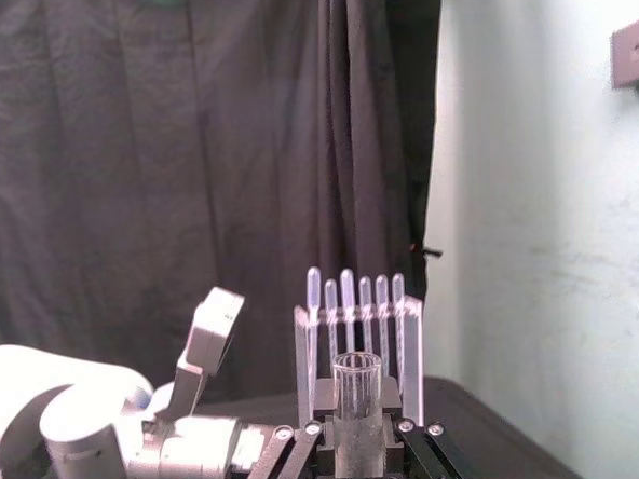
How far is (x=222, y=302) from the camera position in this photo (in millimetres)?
278

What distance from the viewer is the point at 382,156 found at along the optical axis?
863 mm

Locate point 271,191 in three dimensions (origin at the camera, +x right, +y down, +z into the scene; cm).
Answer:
(-12.9, -12.9, 114.7)

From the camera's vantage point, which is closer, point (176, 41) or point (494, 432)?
point (494, 432)

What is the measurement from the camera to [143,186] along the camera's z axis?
45.36 inches

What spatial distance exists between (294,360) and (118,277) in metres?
0.54

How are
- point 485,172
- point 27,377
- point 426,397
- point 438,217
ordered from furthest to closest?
point 438,217
point 485,172
point 426,397
point 27,377

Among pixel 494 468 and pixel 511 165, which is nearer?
pixel 494 468

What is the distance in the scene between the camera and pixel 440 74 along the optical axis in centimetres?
122.5

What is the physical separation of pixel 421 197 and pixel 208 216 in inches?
22.65

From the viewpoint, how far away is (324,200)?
3.289 ft

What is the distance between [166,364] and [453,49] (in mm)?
1179

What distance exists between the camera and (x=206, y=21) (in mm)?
1110

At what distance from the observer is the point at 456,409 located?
2.081 feet

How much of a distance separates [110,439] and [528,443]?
0.48 meters

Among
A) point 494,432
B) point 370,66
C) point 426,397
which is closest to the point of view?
point 494,432

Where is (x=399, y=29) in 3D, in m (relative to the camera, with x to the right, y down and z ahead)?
(0.207, -0.542, 1.088)

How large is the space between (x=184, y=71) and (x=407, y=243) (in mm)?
737

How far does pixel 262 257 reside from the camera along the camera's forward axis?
3.817ft

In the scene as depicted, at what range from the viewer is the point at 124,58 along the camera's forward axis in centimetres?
112.2

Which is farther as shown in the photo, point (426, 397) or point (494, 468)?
point (426, 397)

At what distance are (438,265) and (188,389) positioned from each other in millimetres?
1125

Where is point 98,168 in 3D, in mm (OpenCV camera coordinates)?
(-592, -190, 1150)
